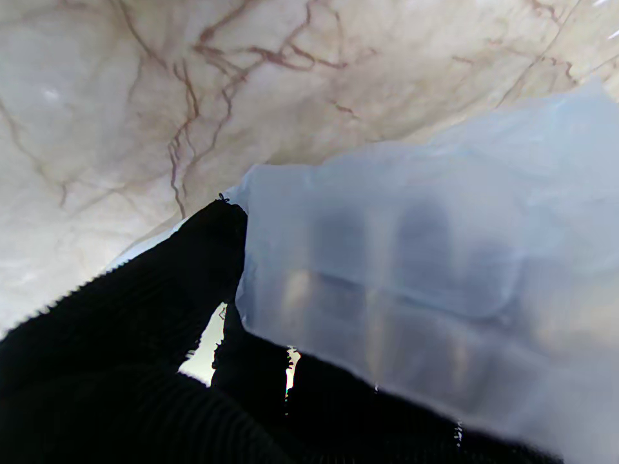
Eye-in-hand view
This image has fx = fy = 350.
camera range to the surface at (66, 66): 0.071 m
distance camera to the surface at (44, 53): 0.067 m
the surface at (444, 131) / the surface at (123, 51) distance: 0.101 m
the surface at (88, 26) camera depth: 0.065 m
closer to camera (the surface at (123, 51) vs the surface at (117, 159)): the surface at (123, 51)
